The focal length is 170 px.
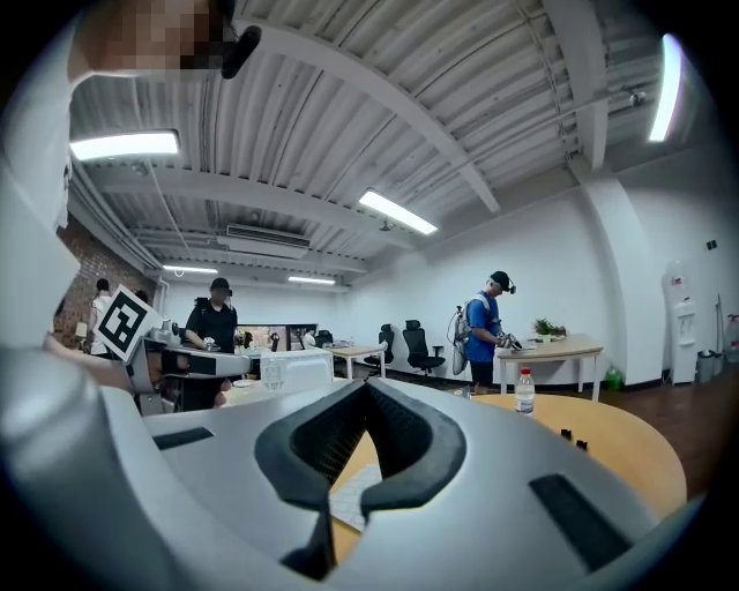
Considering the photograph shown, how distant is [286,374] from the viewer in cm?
93.8

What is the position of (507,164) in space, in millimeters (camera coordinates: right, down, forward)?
(1873, -1701, 1633)

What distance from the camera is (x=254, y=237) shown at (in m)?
2.493

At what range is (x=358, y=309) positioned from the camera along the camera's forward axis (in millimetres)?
5025

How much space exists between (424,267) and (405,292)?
0.689 metres

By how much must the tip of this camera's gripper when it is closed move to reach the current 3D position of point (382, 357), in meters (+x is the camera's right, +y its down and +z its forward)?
(0.291, 1.136, 2.932)

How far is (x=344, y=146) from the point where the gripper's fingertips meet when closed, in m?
2.198

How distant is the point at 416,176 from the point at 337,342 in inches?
163.23

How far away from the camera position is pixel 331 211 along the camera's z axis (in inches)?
95.80

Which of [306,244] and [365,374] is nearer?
[306,244]

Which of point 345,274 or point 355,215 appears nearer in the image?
point 355,215

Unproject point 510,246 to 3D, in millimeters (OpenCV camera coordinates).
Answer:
(2127, -671, 2107)

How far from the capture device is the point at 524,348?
148.0cm

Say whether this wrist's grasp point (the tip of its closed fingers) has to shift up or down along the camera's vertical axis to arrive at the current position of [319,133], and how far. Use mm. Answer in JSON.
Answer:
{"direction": "up", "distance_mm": 1643}

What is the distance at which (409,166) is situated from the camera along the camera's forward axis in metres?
1.890

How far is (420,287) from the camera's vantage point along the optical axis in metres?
3.426

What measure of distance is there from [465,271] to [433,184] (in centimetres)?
160.6

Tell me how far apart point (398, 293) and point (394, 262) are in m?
0.752

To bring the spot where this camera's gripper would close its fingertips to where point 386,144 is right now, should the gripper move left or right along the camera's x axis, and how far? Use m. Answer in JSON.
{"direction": "right", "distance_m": 0.217}

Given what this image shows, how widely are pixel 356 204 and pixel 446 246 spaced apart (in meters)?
1.765

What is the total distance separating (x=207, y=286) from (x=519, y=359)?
19.650 feet

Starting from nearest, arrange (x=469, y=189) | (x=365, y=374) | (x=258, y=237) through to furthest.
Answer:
(x=469, y=189)
(x=258, y=237)
(x=365, y=374)

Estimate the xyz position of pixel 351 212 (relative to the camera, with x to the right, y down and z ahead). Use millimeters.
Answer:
(-247, -1258, 2633)

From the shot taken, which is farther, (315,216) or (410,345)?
(410,345)

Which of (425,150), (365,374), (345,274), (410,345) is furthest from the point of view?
(345,274)

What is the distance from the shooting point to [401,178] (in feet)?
6.820

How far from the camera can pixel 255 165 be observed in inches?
61.90
